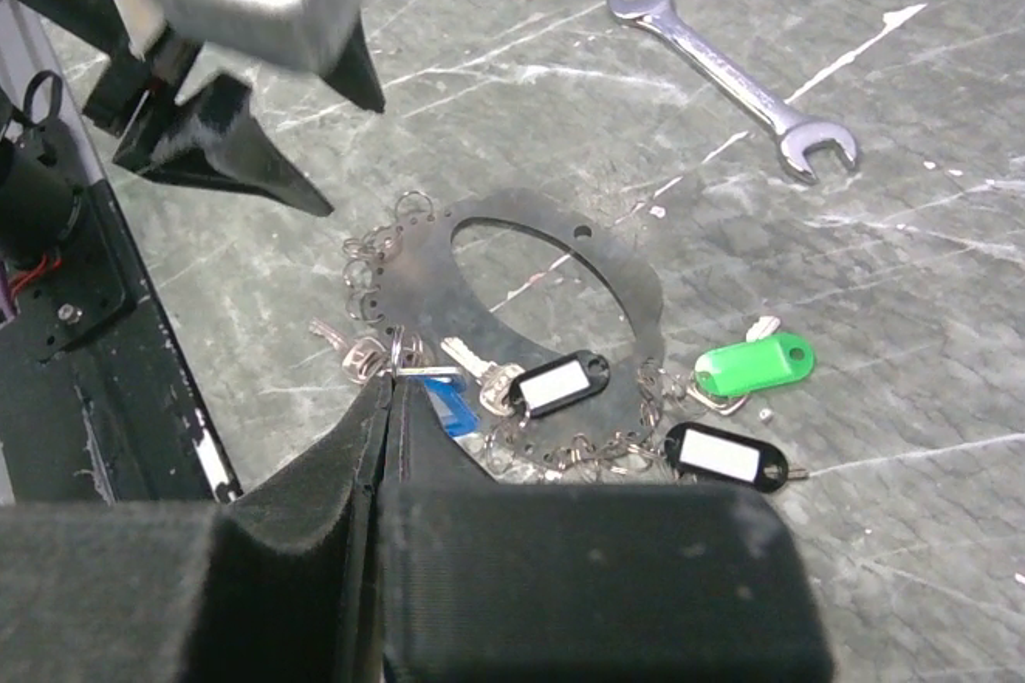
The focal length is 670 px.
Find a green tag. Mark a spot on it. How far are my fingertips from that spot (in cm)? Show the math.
Where the fingertips would meet: at (398, 392), depth ≈ 14.9 cm
Green tag: at (761, 364), depth ≈ 29.0 cm
Ahead = object depth - fingertip depth = 29.0 - 14.9 = 14.1 cm
Right of the fingertips ≈ 15.2 cm
Down from the fingertips ≈ 0.6 cm
Distance = √(ahead² + right² + down²) = √(14.1² + 15.2² + 0.6²) = 20.7 cm
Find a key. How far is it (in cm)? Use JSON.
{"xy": [491, 374], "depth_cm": 32.9}
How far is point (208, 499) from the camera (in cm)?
34.5
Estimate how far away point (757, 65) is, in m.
0.357
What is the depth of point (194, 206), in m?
0.434
